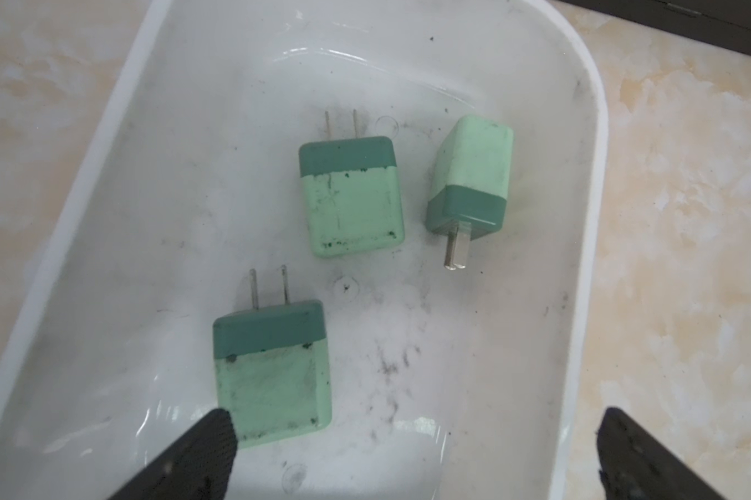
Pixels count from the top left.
Verify: TCP axis passes within 2 cm of the mint green plug @ (473, 167).
[a] No [b] Yes
a
I'm teleoperating. How do I nudge the gripper in its own frame to get to the white plastic tub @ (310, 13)?
[a] left by 5 cm, down by 9 cm, forward by 13 cm [b] left by 5 cm, up by 9 cm, forward by 13 cm [c] right by 5 cm, up by 9 cm, forward by 13 cm [d] right by 5 cm, down by 9 cm, forward by 13 cm
b
What's the camera's distance to the mint green plug @ (473, 167)?
[a] 9 cm [b] 15 cm
b
